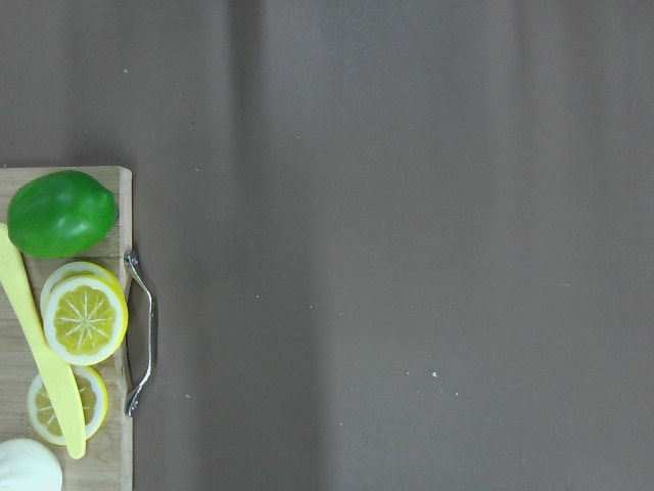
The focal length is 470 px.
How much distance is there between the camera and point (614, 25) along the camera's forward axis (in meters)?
0.322

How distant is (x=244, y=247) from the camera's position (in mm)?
340

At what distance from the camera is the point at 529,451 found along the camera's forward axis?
32.4 cm

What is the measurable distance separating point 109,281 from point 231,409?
12.4 centimetres

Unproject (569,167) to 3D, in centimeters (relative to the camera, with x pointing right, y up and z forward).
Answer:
(16.6, 5.3, 32.3)

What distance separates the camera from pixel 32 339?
1.060 feet

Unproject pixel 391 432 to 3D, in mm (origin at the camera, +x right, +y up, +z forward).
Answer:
(45, -132, 331)

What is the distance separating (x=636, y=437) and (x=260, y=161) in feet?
1.057

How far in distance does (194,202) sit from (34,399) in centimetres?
17.8

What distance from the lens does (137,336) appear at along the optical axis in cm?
34.4

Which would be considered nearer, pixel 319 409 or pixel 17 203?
pixel 17 203

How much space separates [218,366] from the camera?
0.340 metres

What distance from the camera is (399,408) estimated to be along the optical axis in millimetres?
331

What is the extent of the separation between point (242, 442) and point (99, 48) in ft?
1.008

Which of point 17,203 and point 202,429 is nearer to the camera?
point 17,203

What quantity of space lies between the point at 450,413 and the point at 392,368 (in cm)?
5.0

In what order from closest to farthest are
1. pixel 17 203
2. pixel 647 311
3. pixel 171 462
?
pixel 17 203
pixel 647 311
pixel 171 462

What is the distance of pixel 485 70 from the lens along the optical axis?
328 millimetres

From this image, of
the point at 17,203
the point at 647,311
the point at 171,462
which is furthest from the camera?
the point at 171,462

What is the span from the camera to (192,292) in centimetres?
34.2

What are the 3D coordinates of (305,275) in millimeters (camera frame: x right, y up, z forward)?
(-16, -23, 336)

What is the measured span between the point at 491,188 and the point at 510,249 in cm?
4.4
